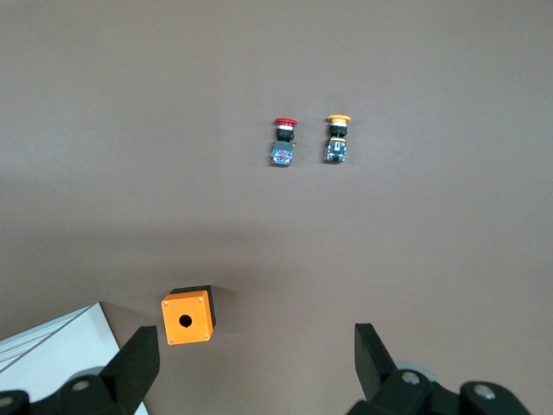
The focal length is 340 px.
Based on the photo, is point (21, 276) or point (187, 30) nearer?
point (187, 30)

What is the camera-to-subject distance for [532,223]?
60.4cm

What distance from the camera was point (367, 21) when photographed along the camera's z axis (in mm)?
570

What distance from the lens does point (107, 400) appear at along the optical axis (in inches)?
3.72

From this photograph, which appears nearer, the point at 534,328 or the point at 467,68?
the point at 467,68

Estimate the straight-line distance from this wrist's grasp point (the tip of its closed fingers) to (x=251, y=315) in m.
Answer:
0.479

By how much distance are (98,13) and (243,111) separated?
298 mm

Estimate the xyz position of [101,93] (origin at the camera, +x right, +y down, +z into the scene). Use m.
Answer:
(-0.310, -0.202, 0.582)

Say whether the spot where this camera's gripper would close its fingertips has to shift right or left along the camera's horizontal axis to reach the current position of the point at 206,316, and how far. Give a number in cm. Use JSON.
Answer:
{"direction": "left", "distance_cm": 11.0}

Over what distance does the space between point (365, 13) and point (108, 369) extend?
63.4cm

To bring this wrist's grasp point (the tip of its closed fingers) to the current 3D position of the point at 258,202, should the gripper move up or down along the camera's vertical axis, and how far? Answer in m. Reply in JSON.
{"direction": "up", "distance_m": 0.071}

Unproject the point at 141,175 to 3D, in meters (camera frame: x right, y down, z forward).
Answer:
(-0.245, -0.059, 0.596)

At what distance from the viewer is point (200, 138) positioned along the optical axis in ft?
1.934

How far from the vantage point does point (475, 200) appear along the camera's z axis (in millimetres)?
600

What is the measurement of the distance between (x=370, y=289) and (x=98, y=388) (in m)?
0.569

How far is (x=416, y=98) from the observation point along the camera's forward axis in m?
0.583

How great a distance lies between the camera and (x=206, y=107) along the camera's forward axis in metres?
0.584

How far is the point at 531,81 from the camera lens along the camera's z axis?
0.580m

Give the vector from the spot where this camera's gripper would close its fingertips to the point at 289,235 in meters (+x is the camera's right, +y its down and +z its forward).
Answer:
(0.031, -0.011, 0.443)

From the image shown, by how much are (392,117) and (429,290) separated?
0.323 meters

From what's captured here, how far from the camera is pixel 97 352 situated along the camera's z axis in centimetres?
56.0

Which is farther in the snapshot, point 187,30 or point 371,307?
point 371,307

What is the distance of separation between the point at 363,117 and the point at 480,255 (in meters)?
0.334

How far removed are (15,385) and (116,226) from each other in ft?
0.893

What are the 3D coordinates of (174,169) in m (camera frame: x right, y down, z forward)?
(-0.184, -0.069, 0.595)
